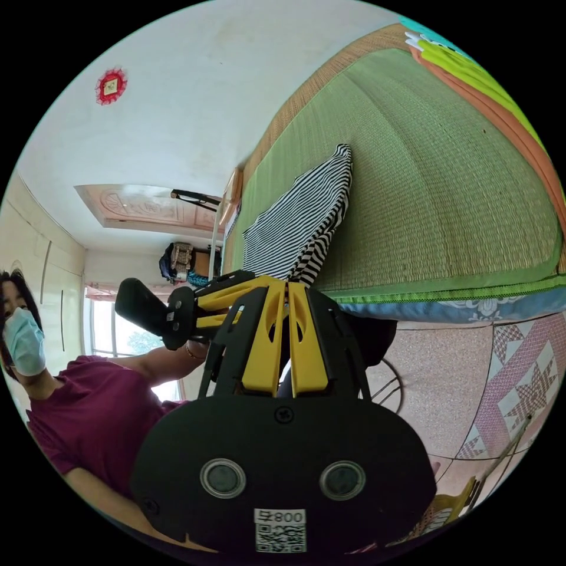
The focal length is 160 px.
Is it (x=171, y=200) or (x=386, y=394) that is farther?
(x=171, y=200)

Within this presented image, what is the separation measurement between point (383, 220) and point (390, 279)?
110 millimetres

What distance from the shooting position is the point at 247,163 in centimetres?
114.9

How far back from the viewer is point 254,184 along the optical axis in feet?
3.111

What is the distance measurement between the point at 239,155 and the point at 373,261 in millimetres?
1451

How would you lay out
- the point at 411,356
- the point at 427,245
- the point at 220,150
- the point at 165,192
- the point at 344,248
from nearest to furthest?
the point at 427,245 < the point at 344,248 < the point at 411,356 < the point at 220,150 < the point at 165,192

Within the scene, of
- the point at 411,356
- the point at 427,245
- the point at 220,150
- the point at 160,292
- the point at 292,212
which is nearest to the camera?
the point at 427,245

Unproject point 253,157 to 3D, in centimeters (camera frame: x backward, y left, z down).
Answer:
(-104.9, 24.8, -102.2)

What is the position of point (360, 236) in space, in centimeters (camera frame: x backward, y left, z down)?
(-30.0, -15.1, -10.3)

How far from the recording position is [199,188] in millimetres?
1447

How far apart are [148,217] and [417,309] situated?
10.344 feet

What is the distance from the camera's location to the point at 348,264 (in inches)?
12.81

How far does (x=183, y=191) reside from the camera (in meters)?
1.451

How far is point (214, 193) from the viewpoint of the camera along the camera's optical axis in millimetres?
1557

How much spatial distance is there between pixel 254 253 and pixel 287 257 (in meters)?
0.311

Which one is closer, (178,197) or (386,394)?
(386,394)

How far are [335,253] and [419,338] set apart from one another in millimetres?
741

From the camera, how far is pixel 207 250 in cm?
315.2

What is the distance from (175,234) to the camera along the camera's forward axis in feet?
7.886

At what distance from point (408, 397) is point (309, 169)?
1.182 meters

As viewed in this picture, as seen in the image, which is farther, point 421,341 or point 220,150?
point 220,150

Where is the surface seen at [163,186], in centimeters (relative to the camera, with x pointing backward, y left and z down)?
(-130.9, 133.4, -110.8)

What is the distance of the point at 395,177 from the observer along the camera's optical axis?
0.226 m
